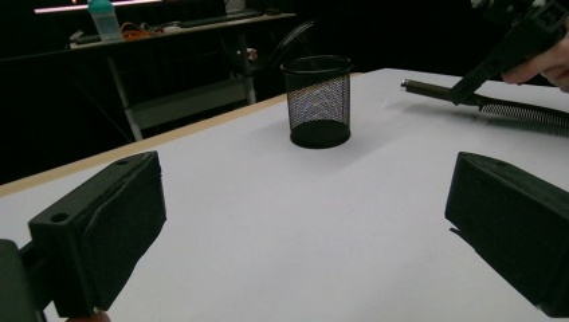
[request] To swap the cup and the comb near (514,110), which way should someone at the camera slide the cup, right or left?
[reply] right
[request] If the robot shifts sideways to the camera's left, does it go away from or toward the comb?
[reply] away from
